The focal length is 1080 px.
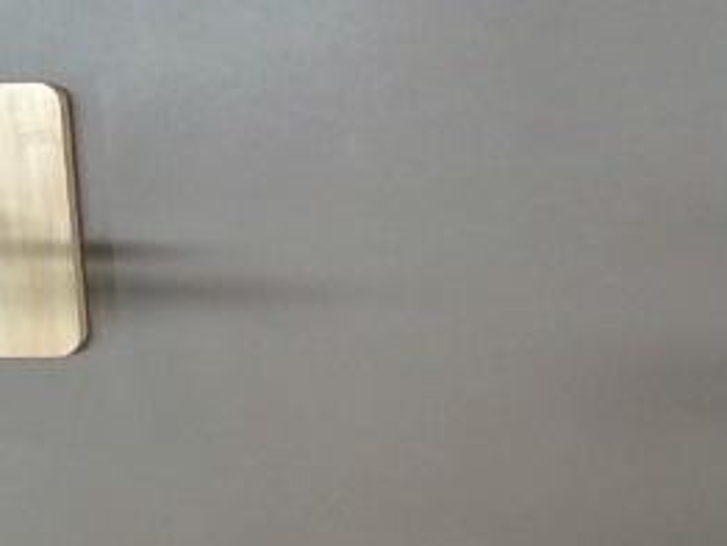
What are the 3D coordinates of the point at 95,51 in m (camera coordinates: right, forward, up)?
(-0.152, 0.630, 0.127)

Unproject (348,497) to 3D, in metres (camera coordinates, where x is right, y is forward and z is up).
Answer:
(-0.008, 0.656, -0.136)

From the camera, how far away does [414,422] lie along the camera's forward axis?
64.3 centimetres

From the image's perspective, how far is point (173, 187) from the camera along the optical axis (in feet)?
2.092

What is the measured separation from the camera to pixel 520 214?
61.4cm

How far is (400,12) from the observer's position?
60.4 centimetres

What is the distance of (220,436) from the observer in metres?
0.660

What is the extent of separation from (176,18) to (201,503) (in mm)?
290

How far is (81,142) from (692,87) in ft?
1.153

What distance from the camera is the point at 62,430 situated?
0.673m

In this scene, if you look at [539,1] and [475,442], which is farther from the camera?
[475,442]

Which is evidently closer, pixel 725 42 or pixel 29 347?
pixel 725 42

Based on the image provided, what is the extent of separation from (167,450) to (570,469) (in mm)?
244

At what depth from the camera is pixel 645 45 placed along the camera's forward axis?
1.933 feet

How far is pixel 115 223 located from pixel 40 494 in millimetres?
179

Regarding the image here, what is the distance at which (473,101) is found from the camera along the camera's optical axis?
0.607m

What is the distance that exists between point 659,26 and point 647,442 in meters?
0.241

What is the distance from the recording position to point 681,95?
591mm

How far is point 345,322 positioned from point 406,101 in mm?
134

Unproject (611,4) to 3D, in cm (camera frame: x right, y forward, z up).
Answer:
(13.8, 58.8, 14.9)

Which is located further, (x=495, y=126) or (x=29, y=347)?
(x=29, y=347)
